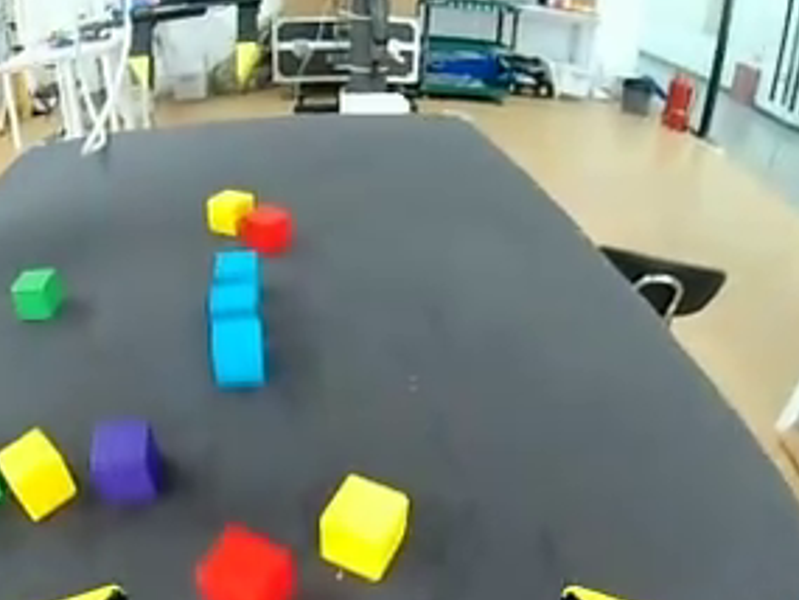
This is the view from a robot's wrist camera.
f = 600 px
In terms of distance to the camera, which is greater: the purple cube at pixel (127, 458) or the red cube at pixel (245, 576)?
The purple cube
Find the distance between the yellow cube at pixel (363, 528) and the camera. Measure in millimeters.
252 mm
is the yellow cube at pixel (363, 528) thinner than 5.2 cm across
Yes
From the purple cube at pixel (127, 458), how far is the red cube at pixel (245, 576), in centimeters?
9.2 cm
